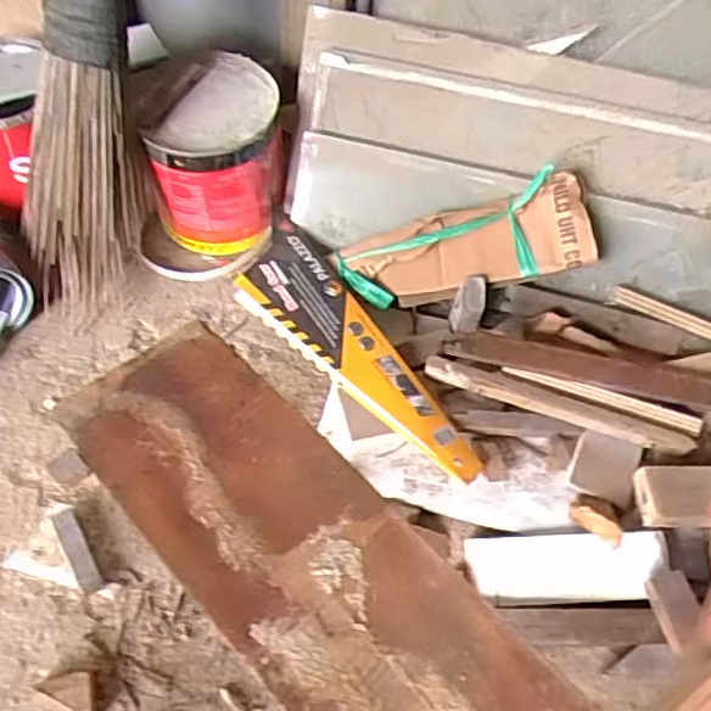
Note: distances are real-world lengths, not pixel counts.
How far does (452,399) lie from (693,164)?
1.109ft

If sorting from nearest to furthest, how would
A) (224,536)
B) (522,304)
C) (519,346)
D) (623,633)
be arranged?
(224,536), (623,633), (519,346), (522,304)

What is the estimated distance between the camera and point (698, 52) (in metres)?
0.680

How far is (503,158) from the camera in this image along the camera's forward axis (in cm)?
73.3

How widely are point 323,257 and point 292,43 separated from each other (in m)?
0.259

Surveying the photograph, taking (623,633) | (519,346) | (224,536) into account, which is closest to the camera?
(224,536)

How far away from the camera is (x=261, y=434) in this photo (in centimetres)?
45.0

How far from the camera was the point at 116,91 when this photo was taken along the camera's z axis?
63.3 centimetres

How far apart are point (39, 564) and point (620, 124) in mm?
686

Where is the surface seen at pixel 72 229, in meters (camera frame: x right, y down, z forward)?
(-0.278, -0.124, 0.697)

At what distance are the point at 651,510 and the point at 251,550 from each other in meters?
0.393

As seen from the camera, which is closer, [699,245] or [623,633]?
[623,633]

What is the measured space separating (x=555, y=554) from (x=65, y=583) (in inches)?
16.96

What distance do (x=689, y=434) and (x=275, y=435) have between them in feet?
1.457

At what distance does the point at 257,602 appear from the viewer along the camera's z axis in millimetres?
390

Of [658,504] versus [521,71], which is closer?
[658,504]

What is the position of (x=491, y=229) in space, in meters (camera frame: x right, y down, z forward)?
(0.138, -0.128, 0.721)

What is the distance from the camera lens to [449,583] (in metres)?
0.406

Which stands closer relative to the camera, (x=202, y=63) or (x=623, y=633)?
(x=623, y=633)

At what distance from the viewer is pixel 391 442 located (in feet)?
2.256

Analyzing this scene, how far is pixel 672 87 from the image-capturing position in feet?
2.295

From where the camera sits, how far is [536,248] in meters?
0.723

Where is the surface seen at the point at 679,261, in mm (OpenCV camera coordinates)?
(338, -98, 740)
